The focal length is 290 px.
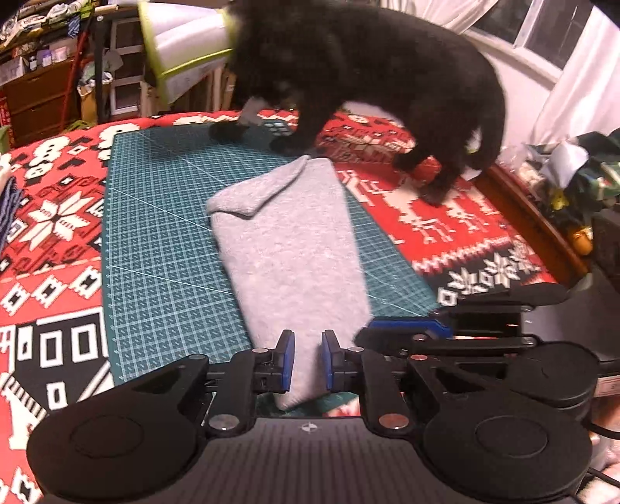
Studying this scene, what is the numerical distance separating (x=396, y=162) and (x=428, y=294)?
28.0 cm

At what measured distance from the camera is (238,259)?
216 mm

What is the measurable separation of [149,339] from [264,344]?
3.51 inches

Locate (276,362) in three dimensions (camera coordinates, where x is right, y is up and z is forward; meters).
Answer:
(-0.014, -0.036, 0.110)

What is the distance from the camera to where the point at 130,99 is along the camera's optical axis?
4.301ft

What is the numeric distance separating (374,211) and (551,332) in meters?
0.276

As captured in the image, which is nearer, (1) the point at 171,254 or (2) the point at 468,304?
(2) the point at 468,304

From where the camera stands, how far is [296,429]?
0.190 feet

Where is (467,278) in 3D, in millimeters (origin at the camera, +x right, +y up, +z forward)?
(196, -9, 324)

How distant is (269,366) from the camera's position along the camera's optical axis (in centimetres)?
10.7

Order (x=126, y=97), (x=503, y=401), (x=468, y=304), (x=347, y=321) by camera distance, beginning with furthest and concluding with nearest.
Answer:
(x=126, y=97), (x=347, y=321), (x=468, y=304), (x=503, y=401)

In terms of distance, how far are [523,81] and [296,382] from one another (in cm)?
140.0

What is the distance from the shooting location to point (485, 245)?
0.387m

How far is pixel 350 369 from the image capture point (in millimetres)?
102

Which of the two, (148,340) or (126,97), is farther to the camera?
(126,97)

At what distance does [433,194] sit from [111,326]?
1.448 ft

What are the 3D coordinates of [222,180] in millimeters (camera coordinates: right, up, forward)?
(-106, 108, 321)

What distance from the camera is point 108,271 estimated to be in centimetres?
20.6

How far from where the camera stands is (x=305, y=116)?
0.348 metres

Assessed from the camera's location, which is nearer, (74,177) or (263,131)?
(74,177)

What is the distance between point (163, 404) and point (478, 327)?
0.585 ft

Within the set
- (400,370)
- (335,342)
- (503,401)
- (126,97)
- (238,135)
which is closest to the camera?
(503,401)

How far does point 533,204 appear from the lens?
0.678m
